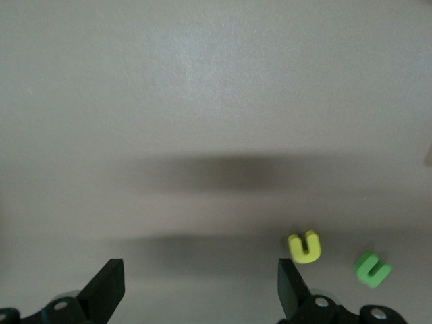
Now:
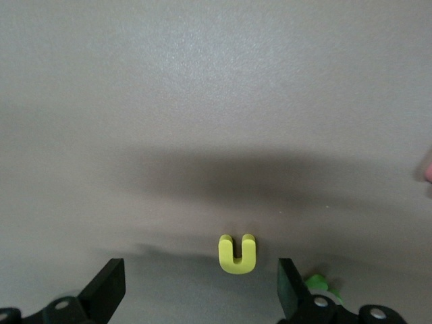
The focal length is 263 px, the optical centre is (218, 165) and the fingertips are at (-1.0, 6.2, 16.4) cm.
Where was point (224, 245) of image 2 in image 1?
[295, 242]
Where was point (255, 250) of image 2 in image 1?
[319, 242]
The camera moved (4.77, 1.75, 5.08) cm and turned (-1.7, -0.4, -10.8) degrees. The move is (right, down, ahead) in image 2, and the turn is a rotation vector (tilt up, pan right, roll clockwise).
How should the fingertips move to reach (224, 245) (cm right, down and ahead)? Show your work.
Match in image 1: (295, 242)
Lens distortion: small
Corrected for the turn = (295, 242) rotated by (1.7, 0.4, 10.8) degrees = (281, 247)
Shift in x = 281 - 224 = 57 px
Pixels from centre = 281 - 218 = 63 px
Depth = (focal length * move right - pixels from centre * move ahead) / shift = (263 * 4.77 - 63 * 5.08) / 57 = (1254.51 - 320.04) / 57 = 934.47 / 57 = 16.4 cm
Right of the camera = (x - centre x) * depth / focal length = (224 - 218) * 16.4 / 263 = 0.4 cm
Down from the camera = (y - centre y) * depth / focal length = (245 - 165) * 16.4 / 263 = 5.0 cm
From the fingertips = (right, down, depth) - fingertips = (0.4, 5.0, 16.4) - (-1.0, 6.2, 16.4) = (1.4, -1.2, 0.0) cm
Is that point where the fingertips would close? maybe
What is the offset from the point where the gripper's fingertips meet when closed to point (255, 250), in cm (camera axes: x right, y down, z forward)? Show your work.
Match in image 1: (319, 242)
Lens distortion: small
Corrected for the turn = (319, 242) rotated by (1.7, 0.4, 10.8) degrees = (305, 251)
Shift in x = 305 - 255 = 50 px
Pixels from centre = 305 - 218 = 87 px
Depth = (focal length * move right - pixels from centre * move ahead) / shift = (263 * 4.77 - 87 * 5.08) / 50 = (1254.51 - 441.96) / 50 = 812.55 / 50 = 16.3 cm
Right of the camera = (x - centre x) * depth / focal length = (255 - 218) * 16.3 / 263 = 2.3 cm
Down from the camera = (y - centre y) * depth / focal length = (250 - 165) * 16.3 / 263 = 5.3 cm
From the fingertips = (right, down, depth) - fingertips = (2.3, 5.3, 16.3) - (-1.0, 6.2, 16.4) = (3.3, -0.9, -0.1) cm
Is that point where the fingertips would close? maybe
